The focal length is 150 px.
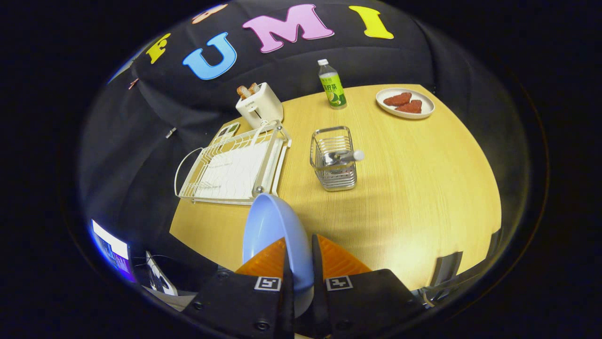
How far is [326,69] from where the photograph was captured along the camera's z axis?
35.2 centimetres

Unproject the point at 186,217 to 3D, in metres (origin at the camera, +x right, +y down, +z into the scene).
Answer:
(-0.472, 0.190, 0.457)

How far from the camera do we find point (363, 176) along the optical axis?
11.96 inches

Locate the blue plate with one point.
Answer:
[273,226]

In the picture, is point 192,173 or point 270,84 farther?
point 270,84

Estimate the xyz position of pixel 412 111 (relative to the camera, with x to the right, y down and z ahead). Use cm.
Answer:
(31.3, -21.4, 33.2)

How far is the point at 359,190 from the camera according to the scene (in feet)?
0.950

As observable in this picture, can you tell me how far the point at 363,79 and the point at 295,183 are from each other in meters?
0.660

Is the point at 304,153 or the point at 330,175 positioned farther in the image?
the point at 304,153

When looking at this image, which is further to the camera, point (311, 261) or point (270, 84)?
point (270, 84)

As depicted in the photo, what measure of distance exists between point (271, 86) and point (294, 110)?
0.843 feet

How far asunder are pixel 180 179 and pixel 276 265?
1.129 m

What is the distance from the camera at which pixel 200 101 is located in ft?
2.229

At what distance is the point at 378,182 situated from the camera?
28.4 cm

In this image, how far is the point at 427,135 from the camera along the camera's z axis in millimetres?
292

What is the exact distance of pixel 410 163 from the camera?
27.7 centimetres

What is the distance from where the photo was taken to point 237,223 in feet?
1.161

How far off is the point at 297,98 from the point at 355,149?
0.473 meters
